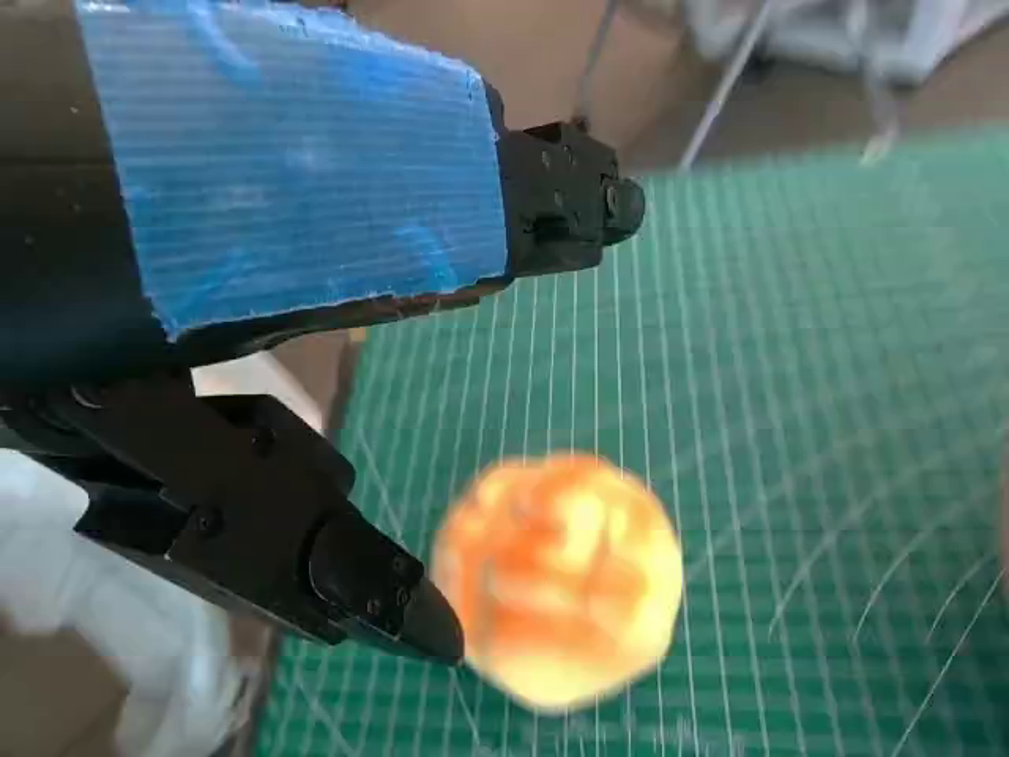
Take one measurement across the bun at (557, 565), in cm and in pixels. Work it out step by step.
Real span ≈ 7.6 cm
Edges: (513, 461), (611, 692)
Span in pixels = √((611 − 513)² + (692 − 461)²) = 251 px
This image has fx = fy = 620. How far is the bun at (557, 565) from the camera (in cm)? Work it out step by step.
Depth = focal length × real span ÷ span in pixels = 620 × 7.6 ÷ 251 = 18.8 cm
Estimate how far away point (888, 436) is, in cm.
22.0
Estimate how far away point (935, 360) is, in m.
0.232
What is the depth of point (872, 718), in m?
0.175
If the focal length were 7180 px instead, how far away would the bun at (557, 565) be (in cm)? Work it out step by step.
Depth = focal length × real span ÷ span in pixels = 7180 × 7.6 ÷ 251 = 217.4 cm
